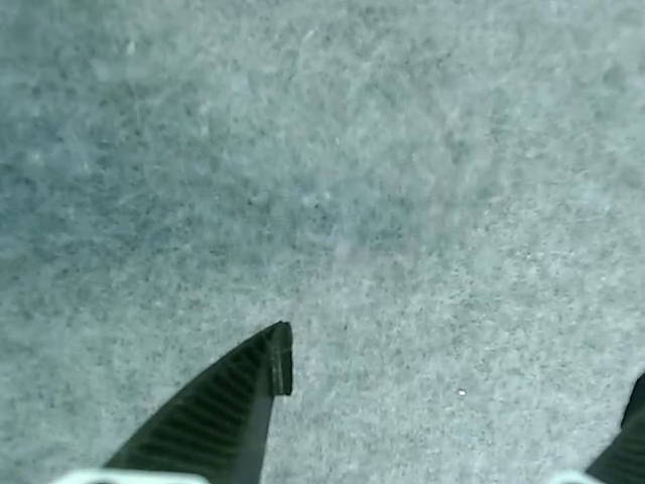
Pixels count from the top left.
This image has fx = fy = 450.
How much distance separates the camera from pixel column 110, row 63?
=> 14.8 centimeters
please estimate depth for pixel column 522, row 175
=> 16.2 centimeters
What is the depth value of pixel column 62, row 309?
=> 15.7 centimeters
